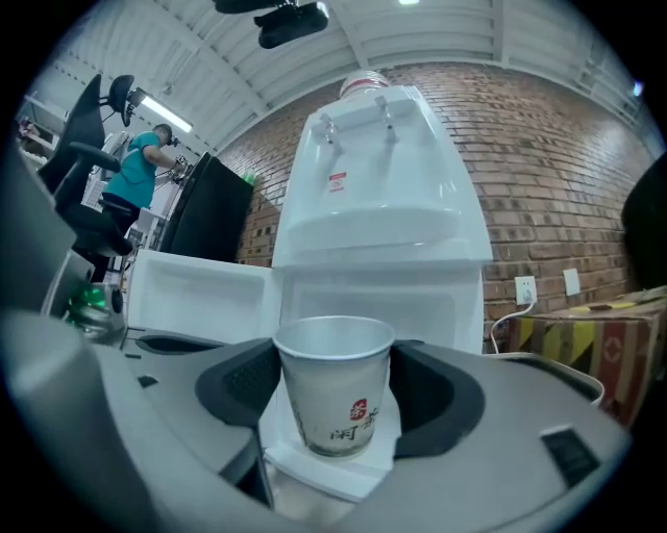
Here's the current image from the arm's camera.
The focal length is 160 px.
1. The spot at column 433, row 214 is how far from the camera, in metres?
0.142 m.
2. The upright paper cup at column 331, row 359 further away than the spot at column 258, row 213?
Nope.
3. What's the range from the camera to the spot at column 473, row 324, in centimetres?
14.5 cm.
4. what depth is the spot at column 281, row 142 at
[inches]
40.7 in.
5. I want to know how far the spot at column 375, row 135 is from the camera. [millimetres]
261 mm.
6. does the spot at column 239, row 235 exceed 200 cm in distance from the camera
Nope.
